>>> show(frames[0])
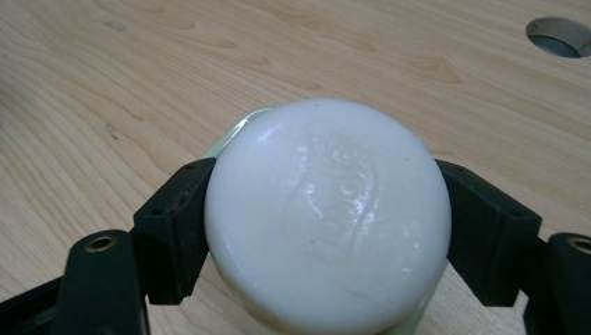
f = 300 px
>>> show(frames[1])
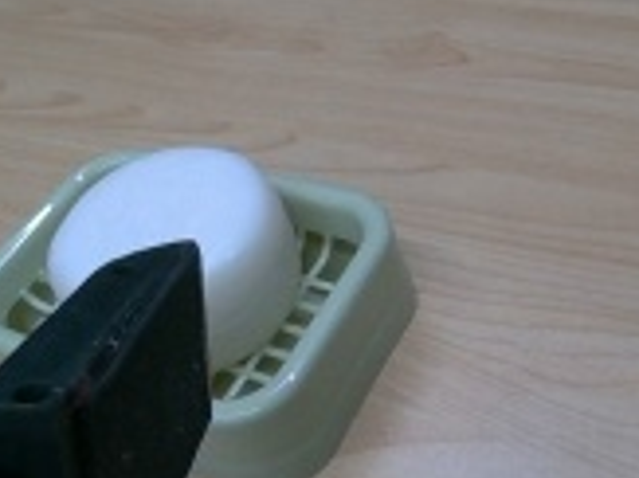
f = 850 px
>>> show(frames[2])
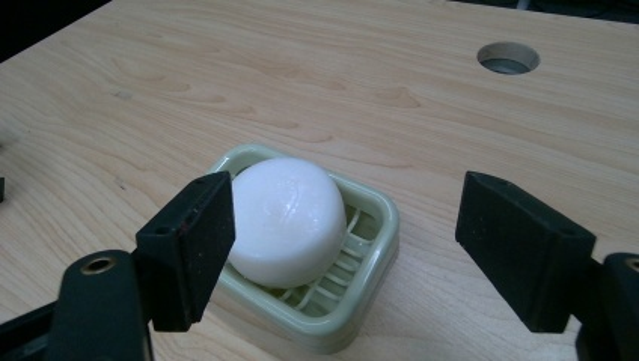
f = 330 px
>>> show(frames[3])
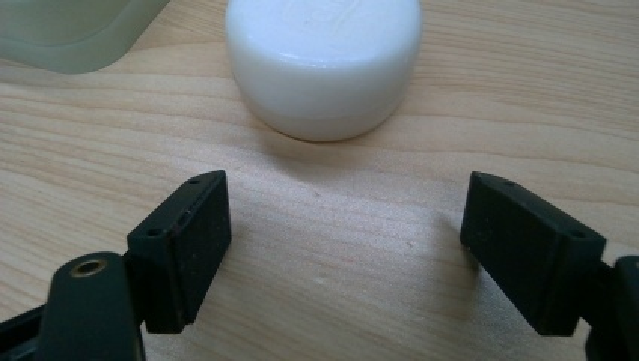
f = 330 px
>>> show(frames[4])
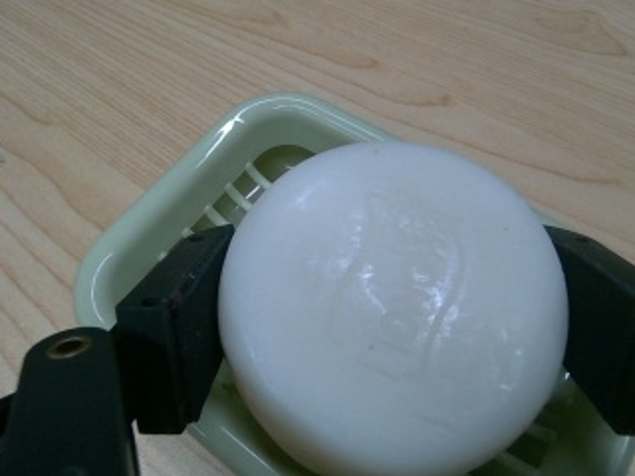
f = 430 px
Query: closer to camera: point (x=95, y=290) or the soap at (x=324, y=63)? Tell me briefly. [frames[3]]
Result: Point (x=95, y=290) sits closer.
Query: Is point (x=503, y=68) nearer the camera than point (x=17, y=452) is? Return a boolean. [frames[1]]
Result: False
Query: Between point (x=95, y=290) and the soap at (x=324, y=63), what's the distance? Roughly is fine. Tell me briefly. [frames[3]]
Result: Roughly 74 millimeters in a straight line.
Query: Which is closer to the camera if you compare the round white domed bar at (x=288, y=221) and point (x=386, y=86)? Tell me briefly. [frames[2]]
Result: The round white domed bar at (x=288, y=221) sits closer.
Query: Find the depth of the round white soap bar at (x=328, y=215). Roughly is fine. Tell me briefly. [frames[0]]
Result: That's 72 millimeters.
